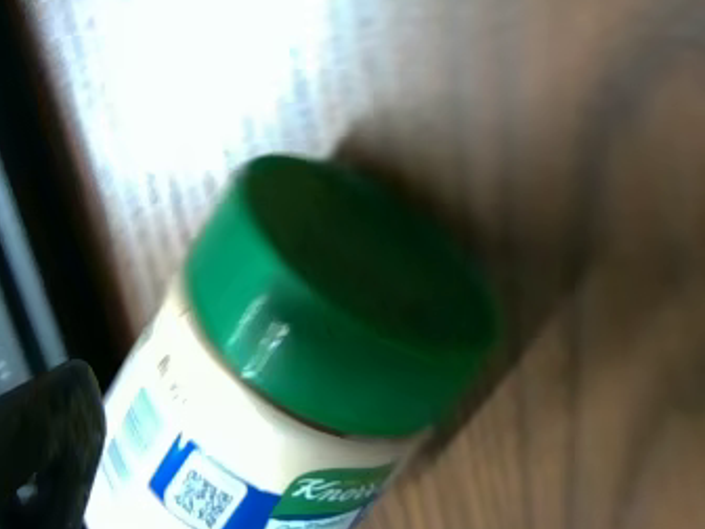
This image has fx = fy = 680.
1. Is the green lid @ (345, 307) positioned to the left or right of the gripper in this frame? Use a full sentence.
The green lid @ (345, 307) lies to the gripper's left.
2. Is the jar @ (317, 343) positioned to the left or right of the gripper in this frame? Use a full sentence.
The jar @ (317, 343) lies to the gripper's left.
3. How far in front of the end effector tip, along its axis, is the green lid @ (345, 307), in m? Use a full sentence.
The forward offset of the green lid @ (345, 307) from the gripper's fingertips along the approach axis is 0.030 metres.
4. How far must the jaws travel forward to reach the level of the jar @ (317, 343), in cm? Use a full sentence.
Along the tool axis, the jar @ (317, 343) sits beyond the tool tip by 2.5 centimetres.
